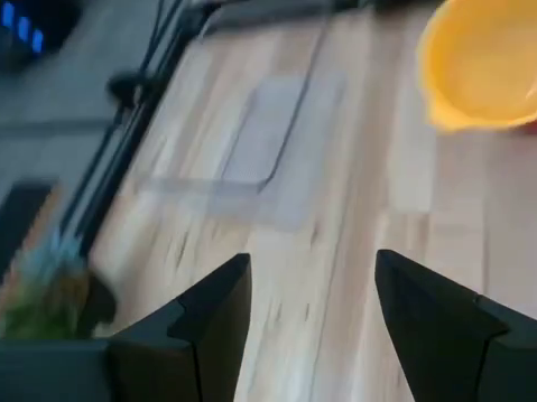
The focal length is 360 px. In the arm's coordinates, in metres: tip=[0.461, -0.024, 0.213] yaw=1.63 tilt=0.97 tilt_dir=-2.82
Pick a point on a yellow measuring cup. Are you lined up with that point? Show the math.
Yellow measuring cup: at (510, 48)
Spot straight below the gripper: (391, 371)
Offset right in the image ≈ 0.101 m
Offset up in the image ≈ 0.128 m
Image right, in the arm's axes = (cos(yaw), sin(yaw)) = (cos(1.63), sin(1.63)) = (-0.059, 0.998)
Image up, in the arm's axes = (-sin(yaw), cos(yaw)) = (-0.998, -0.059)
Move = offset right * image right + offset up * image up = 0.101 * (-0.059, 0.998) + 0.128 * (-0.998, -0.059) = (-0.134, 0.093) m
New position = tip + move = (0.461, -0.024) + (-0.134, 0.093) = (0.327, 0.069) m
Length of the move = sqrt((-0.134)^2 + 0.093^2) = 0.163 m
Lined up (within 0.02 m)? 0.163 >= 0.02, so no
